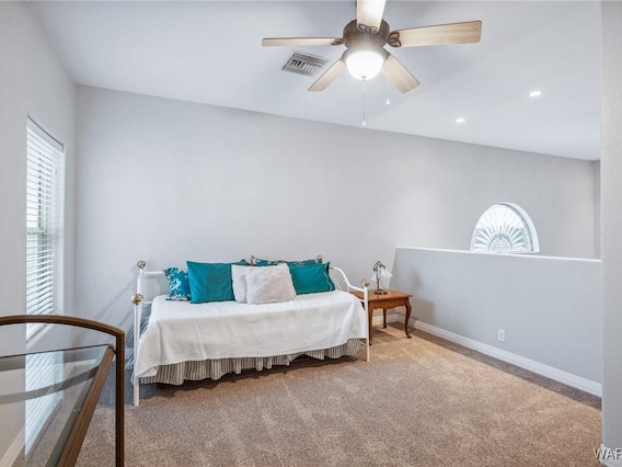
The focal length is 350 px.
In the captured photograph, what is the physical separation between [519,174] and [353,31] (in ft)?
16.8

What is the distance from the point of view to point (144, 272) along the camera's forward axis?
11.4 feet

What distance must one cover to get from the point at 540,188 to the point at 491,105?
3.13m

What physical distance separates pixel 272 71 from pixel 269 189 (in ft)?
4.67

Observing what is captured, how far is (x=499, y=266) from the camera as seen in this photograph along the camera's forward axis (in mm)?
3467

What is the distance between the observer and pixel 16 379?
1227 mm

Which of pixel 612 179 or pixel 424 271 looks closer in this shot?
pixel 612 179

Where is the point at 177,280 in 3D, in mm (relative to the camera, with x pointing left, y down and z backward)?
(1320, 461, -3424)

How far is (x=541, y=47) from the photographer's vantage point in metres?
2.66

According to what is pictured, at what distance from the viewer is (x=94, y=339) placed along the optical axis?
11.1 ft

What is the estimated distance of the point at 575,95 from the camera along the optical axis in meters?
3.62

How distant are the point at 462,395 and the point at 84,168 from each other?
3890 mm

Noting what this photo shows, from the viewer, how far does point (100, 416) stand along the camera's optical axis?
2.35 m

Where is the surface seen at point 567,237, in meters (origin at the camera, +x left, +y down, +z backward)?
(-4.73, 0.07, -6.52)

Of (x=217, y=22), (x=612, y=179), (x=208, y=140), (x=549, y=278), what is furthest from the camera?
(x=208, y=140)

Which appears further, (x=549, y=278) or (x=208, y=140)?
(x=208, y=140)

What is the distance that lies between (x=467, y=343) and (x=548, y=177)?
13.7 ft

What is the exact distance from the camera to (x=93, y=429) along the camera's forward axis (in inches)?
86.7

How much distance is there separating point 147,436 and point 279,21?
280cm

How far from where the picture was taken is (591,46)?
8.69ft

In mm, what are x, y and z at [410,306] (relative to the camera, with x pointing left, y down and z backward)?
(-1137, 838, -4035)

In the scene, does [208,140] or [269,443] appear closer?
[269,443]

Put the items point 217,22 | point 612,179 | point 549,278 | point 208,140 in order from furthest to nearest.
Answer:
point 208,140 > point 549,278 > point 217,22 > point 612,179
